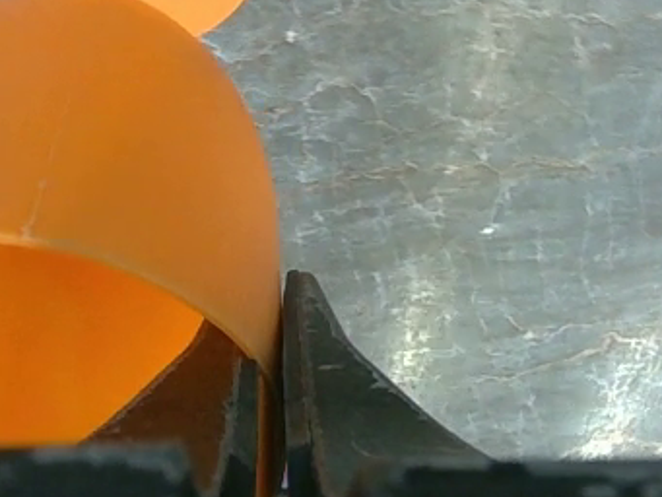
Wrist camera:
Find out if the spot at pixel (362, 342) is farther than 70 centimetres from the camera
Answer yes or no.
No
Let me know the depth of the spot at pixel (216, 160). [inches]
5 inches
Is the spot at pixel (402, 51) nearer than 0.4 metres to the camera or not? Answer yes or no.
Yes
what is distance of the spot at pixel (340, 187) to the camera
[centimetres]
30 centimetres
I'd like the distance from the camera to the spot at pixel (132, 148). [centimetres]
11 centimetres
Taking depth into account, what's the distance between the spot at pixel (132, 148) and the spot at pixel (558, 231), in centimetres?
24 centimetres
